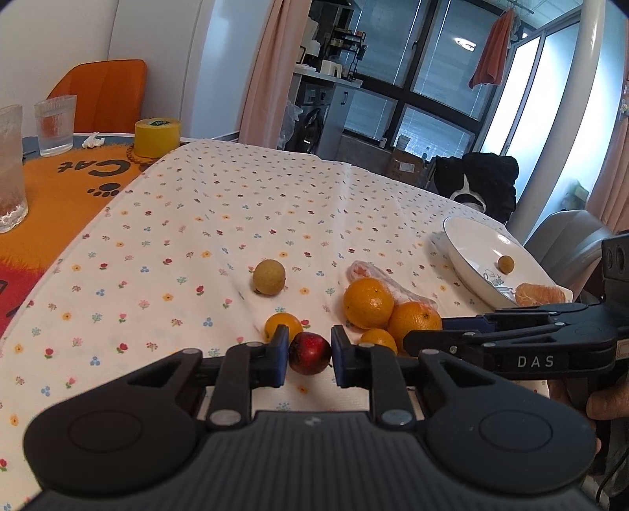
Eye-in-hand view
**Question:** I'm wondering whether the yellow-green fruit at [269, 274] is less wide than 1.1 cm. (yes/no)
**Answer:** no

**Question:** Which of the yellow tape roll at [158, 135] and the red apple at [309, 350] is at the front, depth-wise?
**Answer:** The red apple is closer.

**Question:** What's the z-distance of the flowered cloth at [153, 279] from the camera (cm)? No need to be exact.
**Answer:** Looks like 20 cm.

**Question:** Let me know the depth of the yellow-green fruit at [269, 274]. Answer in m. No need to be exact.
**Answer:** It's roughly 0.22 m from the lens.

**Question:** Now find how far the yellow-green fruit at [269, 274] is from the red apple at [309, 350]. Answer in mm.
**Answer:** I'd say 99 mm.

